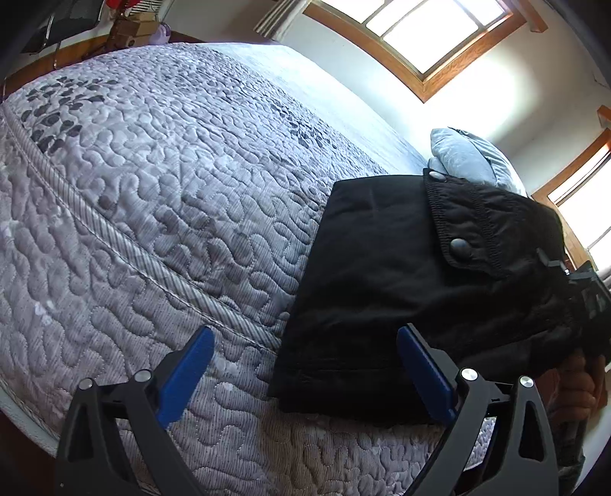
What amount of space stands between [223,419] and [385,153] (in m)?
0.932

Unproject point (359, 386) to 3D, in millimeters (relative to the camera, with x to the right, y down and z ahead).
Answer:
(34, 81, 132)

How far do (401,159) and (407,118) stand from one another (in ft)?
3.792

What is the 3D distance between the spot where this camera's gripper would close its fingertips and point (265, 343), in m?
0.068

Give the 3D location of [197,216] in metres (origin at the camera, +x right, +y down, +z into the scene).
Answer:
(-0.095, -0.039, 0.188)

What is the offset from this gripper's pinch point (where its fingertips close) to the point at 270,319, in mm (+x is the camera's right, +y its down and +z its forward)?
(-30, 15, 63)

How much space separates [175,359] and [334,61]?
214.6 centimetres

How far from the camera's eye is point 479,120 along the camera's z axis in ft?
4.751

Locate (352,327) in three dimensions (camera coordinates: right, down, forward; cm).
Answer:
(3.0, 4.4, 14.7)

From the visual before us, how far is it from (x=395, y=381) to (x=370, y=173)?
0.527m

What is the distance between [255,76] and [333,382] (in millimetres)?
675

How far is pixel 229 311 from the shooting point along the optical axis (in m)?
0.174

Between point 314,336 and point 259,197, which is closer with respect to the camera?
point 314,336

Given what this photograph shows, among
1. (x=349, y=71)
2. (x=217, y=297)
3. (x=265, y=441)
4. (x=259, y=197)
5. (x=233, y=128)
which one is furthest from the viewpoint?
(x=349, y=71)

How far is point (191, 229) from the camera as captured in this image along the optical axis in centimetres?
18.1

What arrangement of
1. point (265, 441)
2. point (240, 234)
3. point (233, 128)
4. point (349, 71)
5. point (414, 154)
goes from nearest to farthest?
point (265, 441)
point (240, 234)
point (233, 128)
point (414, 154)
point (349, 71)

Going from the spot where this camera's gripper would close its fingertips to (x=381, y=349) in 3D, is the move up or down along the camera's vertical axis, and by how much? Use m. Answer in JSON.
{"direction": "down", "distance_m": 0.023}

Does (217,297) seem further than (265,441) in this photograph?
Yes

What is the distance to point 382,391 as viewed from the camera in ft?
0.419

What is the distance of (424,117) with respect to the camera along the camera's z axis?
1599 mm

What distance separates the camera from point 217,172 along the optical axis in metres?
0.229

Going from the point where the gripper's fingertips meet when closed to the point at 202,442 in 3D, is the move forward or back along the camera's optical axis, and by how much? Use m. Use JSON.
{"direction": "back", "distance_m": 0.025}

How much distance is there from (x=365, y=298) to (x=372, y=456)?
176 mm

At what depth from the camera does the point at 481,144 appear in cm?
99.3

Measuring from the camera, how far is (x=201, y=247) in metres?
0.180

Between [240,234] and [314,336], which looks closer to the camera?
[314,336]

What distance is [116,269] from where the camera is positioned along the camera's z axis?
0.129 metres
